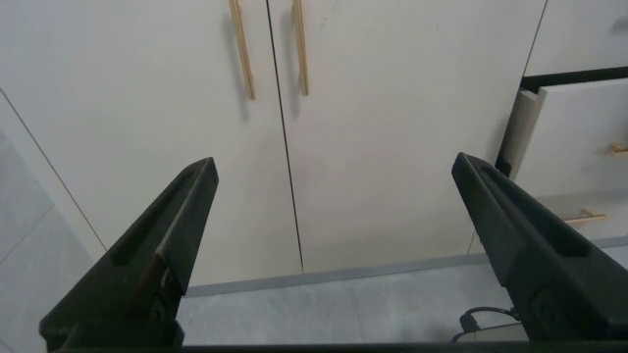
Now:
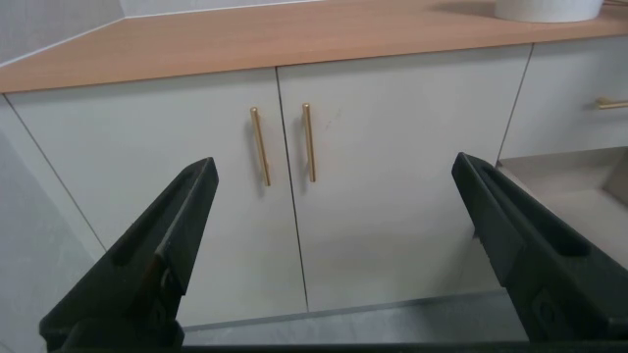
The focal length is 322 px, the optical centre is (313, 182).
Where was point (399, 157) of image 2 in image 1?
[407, 70]
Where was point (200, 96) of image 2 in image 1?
out of view
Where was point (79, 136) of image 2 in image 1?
[24, 30]
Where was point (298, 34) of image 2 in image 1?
out of view
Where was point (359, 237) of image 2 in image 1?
[360, 178]
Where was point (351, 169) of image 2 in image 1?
[351, 84]
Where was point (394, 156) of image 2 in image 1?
[401, 68]
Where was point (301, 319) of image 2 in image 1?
[296, 285]
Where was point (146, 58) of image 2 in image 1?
out of view
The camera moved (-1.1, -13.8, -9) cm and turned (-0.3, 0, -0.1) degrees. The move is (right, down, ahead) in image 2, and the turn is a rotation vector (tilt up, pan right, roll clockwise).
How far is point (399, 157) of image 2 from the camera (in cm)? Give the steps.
Match in image 1: (407, 70)
Lens distortion: small
With the camera's turn undone = (407, 70) rotated by (0.3, 0, 0.1) degrees = (407, 68)
Parallax in y = 68 - 157 = -89 px
Pixels from centre = 68 - 182 = -114 px
Depth = (focal length * move down - pixels from centre * move ahead) / parallax = (322 * (-13.8) - (-114) * (-9)) / (-89) = (-4443.6 - 1026) / (-89) = -5469.6 / (-89) = 61.5 cm
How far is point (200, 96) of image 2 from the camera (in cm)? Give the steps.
Match in image 1: out of view, so can't triangulate
Estimated depth: about 50.8 cm
